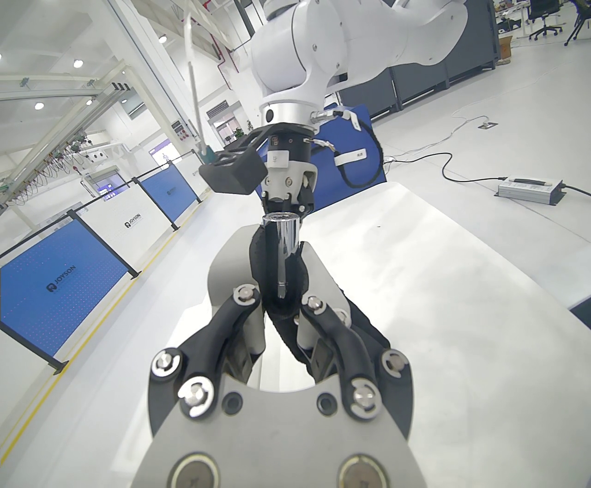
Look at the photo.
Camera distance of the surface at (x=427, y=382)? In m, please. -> 0.228 m
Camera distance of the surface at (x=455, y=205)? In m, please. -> 1.302 m
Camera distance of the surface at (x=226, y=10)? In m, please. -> 5.835 m
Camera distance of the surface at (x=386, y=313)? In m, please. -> 0.317 m
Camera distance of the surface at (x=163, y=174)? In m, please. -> 4.661 m
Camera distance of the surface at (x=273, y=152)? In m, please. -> 0.273 m
